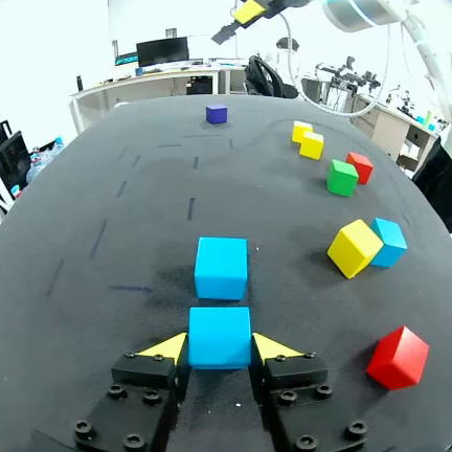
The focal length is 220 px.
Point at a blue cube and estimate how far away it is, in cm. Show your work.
Pixel: (219, 337)
Endpoints: (187, 337), (250, 337)
Size in pixels = 250 - 187 = 63 px
True size ~ 3.0 cm
Depth = focal length * true size / size in pixels = 220 * 3.0 / 63 = 10.5 cm
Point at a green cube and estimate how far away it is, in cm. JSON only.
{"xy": [341, 178], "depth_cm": 20.9}
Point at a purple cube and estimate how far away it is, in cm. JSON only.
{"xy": [215, 113], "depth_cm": 33.9}
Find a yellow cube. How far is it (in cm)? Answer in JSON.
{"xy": [354, 249], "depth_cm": 14.1}
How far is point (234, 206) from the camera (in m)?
0.207
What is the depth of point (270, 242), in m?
0.180
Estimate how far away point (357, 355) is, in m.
0.118
